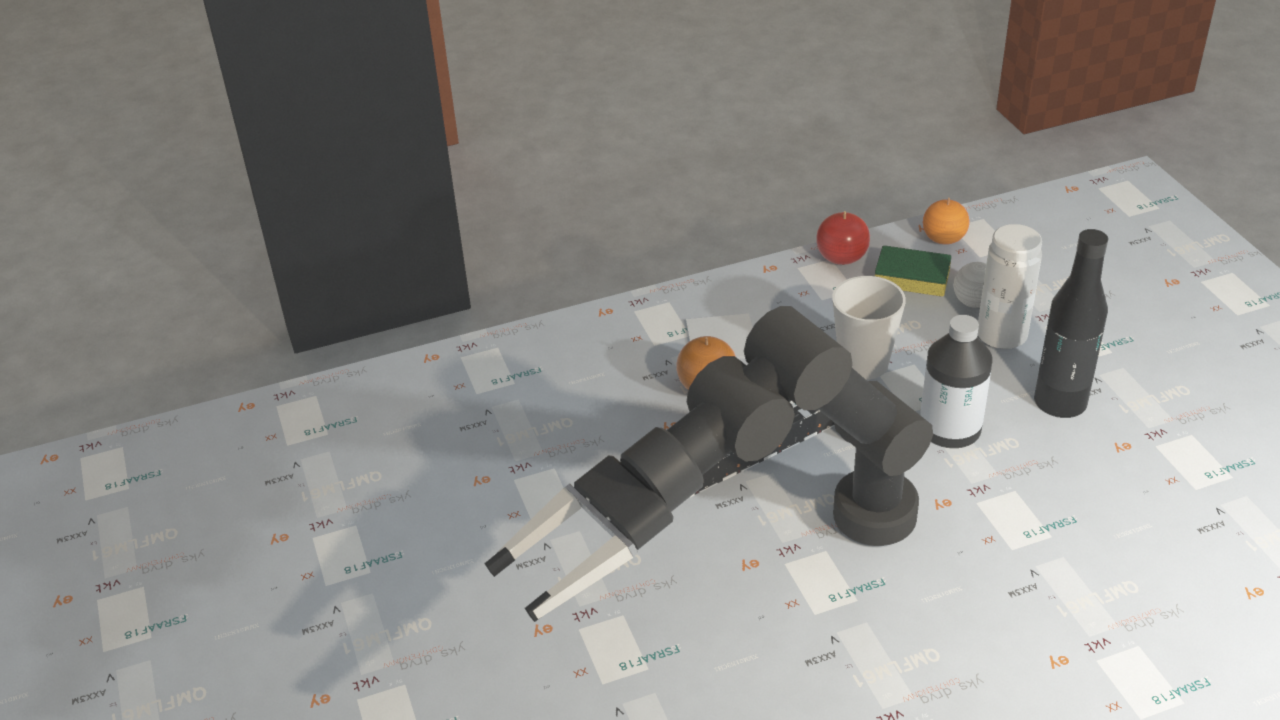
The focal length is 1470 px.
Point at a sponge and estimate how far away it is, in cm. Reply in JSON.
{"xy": [914, 269], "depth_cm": 184.2}
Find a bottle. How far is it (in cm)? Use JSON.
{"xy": [957, 384], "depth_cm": 157.6}
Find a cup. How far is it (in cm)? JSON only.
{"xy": [865, 333], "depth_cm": 167.1}
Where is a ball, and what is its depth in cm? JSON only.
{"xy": [970, 283], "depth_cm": 178.5}
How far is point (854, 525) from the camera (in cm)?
152.1
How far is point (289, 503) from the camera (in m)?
1.613
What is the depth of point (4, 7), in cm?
420.4
